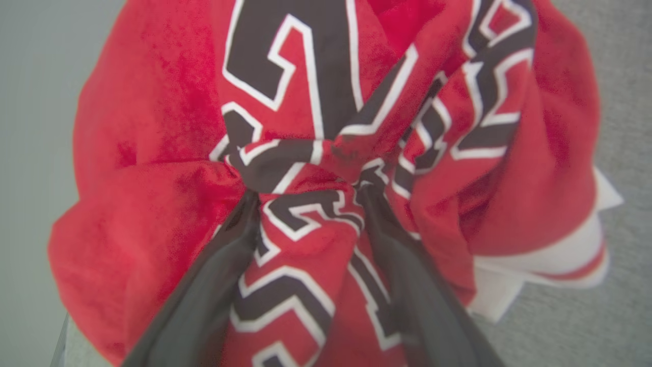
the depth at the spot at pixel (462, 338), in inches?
2.1 in
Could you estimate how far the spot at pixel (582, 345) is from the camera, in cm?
9.1 cm
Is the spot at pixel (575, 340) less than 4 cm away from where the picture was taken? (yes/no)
No
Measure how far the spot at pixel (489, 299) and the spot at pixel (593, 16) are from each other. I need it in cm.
12.1 cm
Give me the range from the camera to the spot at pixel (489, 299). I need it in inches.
3.6 in
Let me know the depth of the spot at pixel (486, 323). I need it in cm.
9.6 cm
